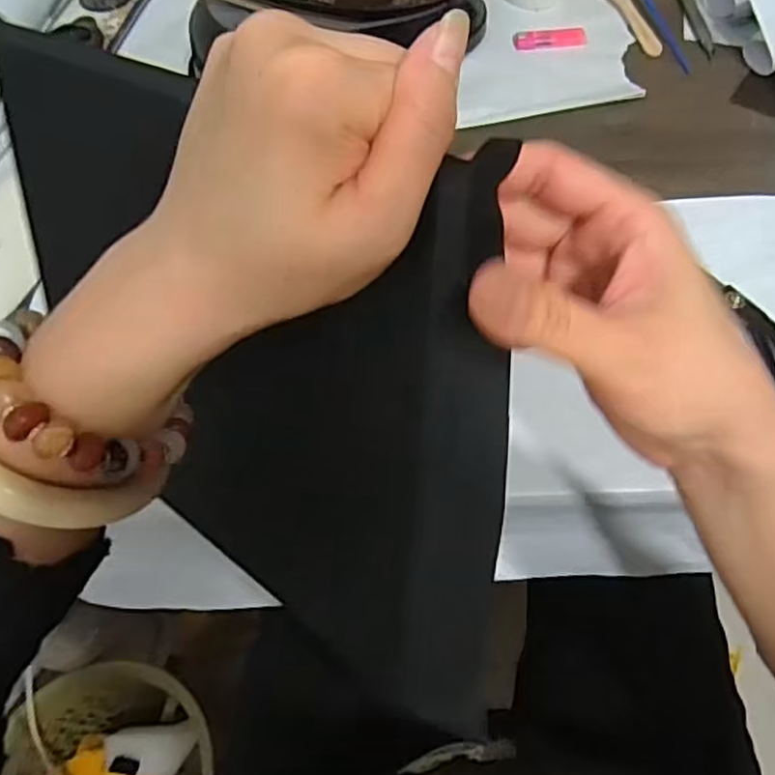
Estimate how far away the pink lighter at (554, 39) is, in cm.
74.9
